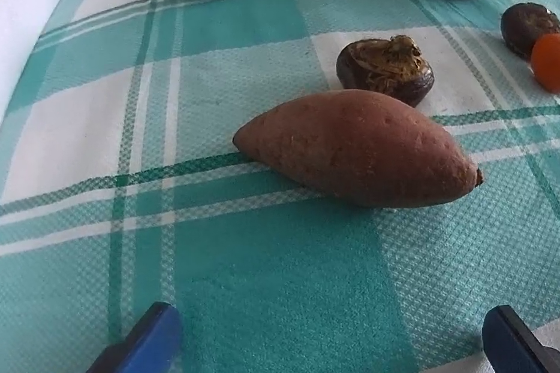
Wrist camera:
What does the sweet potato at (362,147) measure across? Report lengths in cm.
about 3.7 centimetres
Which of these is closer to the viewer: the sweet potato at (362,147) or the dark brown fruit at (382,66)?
the sweet potato
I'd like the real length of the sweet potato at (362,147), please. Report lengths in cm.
about 7.7 centimetres
